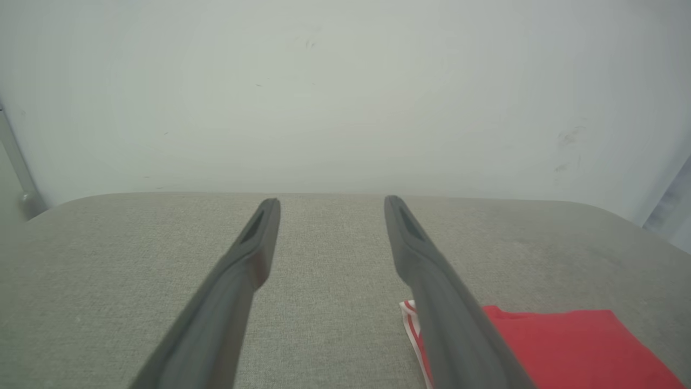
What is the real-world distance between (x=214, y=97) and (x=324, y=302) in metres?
0.51

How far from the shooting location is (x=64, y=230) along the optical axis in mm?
325

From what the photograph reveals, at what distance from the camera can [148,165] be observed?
616 millimetres

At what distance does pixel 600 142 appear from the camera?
0.75 metres

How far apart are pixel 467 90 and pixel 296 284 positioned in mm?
599

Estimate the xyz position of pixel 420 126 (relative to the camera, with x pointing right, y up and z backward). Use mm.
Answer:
(187, 145, -657)

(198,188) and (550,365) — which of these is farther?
(198,188)

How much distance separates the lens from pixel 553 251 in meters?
0.37

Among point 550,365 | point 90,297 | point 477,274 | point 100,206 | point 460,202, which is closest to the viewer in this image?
point 550,365

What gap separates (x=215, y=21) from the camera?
1.679 feet

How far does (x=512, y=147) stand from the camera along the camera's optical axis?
2.348 feet

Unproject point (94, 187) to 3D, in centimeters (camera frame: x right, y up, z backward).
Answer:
(-61.4, -0.6, -62.5)

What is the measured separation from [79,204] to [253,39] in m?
0.42

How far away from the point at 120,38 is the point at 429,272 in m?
0.71

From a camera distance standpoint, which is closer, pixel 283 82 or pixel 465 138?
pixel 283 82

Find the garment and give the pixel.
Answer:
[561,346]

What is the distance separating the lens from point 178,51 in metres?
0.52

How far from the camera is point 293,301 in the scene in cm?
25.6
